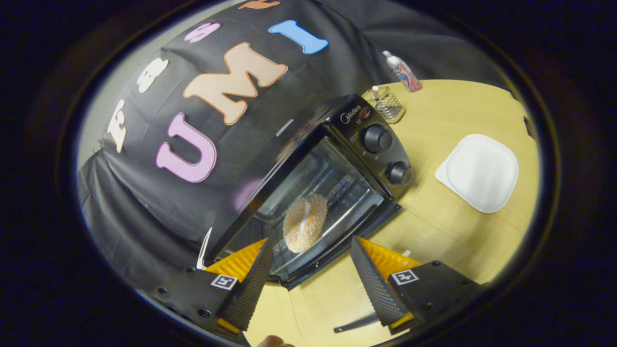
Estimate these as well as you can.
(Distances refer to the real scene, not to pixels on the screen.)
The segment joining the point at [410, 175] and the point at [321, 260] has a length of 7.5 inches.
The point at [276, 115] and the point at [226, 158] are 10.7 inches apart.
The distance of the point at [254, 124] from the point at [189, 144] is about 11.5 inches.
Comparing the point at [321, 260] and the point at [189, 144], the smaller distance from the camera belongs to the point at [321, 260].
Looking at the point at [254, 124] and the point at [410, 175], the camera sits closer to the point at [410, 175].
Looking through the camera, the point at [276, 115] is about 21.5 inches away.
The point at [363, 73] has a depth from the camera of 21.9 inches.
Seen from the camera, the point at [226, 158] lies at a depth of 21.9 inches.
